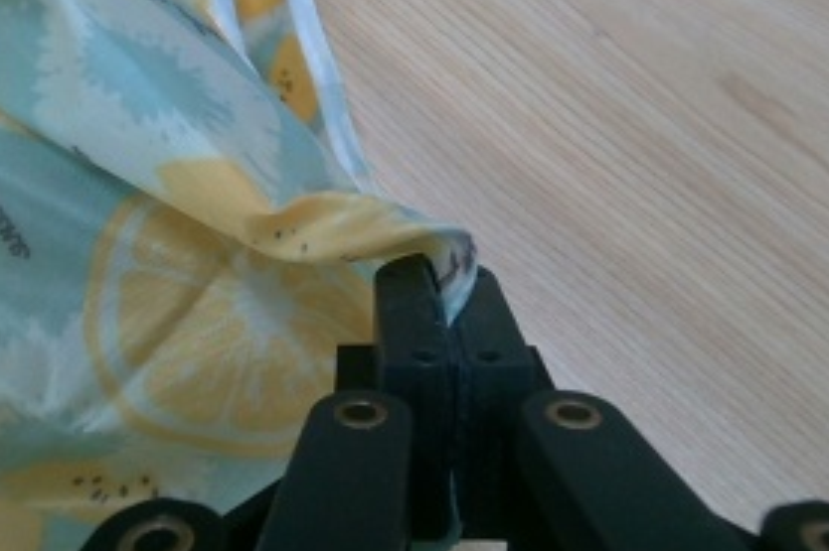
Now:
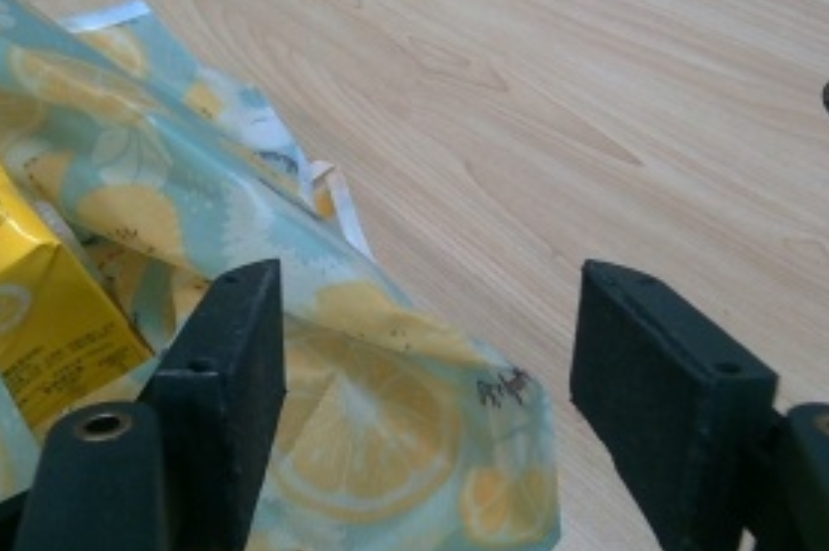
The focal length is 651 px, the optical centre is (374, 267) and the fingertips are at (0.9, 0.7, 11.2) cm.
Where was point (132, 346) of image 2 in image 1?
out of view
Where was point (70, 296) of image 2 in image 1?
out of view
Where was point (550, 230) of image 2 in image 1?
[593, 1]
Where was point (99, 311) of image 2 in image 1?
out of view
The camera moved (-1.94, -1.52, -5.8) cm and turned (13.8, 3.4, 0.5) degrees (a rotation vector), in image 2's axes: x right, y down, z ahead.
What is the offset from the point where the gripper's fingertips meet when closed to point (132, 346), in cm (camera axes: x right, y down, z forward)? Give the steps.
Same point in image 1: out of view, so can't triangulate
Estimated depth ≈ 16.9 cm
Right of the camera = (x - centre x) · depth / focal length = (132 - 374) · 16.9 / 651 = -6.3 cm
Down from the camera = (y - centre y) · depth / focal length = (346 - 267) · 16.9 / 651 = 2.1 cm
Offset = (right, down, depth) - fingertips = (-6.3, 2.1, 16.9) - (0.9, 0.7, 11.2) = (-7.2, 1.4, 5.7) cm
Between the fingers? no
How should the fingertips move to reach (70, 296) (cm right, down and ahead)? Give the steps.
Same point in image 1: out of view, so can't triangulate
Estimated depth ≈ 14.4 cm
Right of the camera = (x - centre x) · depth / focal length = (70 - 374) · 14.4 / 651 = -6.7 cm
Down from the camera = (y - centre y) · depth / focal length = (296 - 267) · 14.4 / 651 = 0.6 cm
Offset = (right, down, depth) - fingertips = (-6.7, 0.6, 14.4) - (0.9, 0.7, 11.2) = (-7.6, -0.1, 3.2) cm
Between the fingers? no
